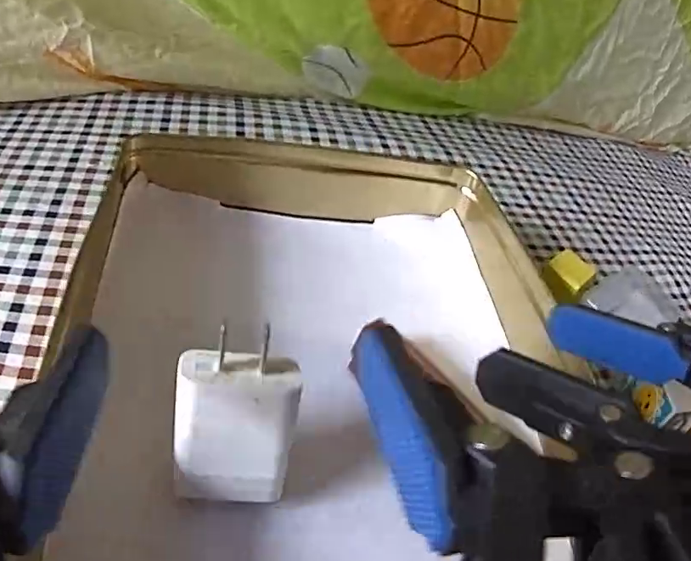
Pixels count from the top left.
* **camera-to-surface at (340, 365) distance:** 226 mm
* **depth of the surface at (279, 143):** 272 mm
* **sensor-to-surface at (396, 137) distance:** 412 mm
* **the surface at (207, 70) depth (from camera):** 368 mm
